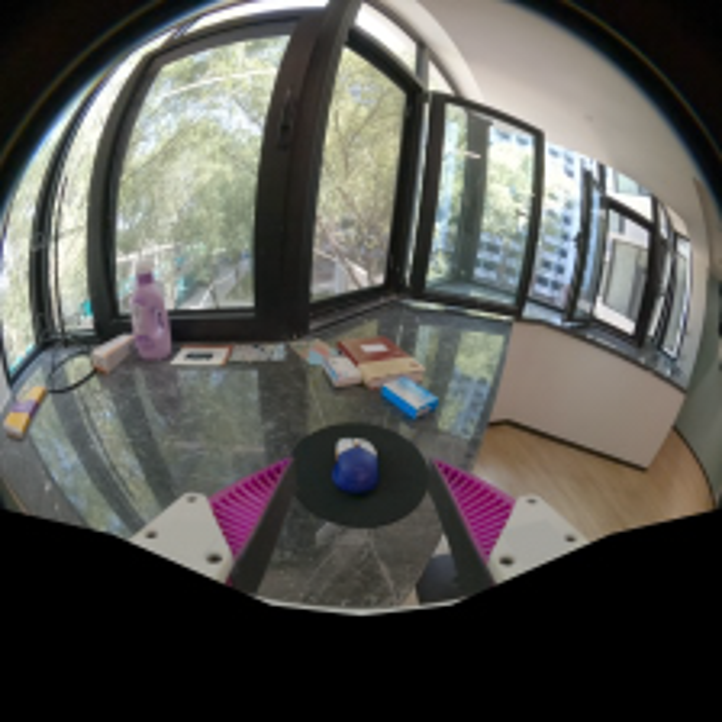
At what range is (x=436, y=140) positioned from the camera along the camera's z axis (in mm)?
987

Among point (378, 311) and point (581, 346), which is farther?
point (581, 346)

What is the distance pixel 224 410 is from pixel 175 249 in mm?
527

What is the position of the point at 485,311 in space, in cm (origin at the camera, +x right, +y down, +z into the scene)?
(64.6, -25.7, 136.4)

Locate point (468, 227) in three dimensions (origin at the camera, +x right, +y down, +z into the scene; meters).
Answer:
(0.527, -0.651, 1.203)

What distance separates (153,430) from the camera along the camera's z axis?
0.408 metres

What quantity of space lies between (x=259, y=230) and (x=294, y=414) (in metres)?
0.468

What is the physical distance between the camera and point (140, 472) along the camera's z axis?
316 millimetres

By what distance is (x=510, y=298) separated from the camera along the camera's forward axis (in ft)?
4.435

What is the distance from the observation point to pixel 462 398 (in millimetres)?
636

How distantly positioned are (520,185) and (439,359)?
3.611ft

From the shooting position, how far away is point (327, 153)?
721mm

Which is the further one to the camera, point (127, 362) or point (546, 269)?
point (546, 269)

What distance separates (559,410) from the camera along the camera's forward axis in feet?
5.604

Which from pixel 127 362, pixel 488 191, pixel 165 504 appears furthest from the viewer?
pixel 488 191

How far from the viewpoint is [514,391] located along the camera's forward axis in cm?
184.8

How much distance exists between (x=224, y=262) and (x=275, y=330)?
0.840ft

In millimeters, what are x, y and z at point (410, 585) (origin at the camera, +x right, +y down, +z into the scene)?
(58, 264, 246)

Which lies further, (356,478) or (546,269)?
(546,269)

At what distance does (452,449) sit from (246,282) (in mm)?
691

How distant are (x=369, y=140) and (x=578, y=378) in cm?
194.7

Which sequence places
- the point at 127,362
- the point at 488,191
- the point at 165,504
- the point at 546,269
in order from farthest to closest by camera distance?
the point at 546,269, the point at 488,191, the point at 127,362, the point at 165,504

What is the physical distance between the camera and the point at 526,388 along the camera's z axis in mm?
1788
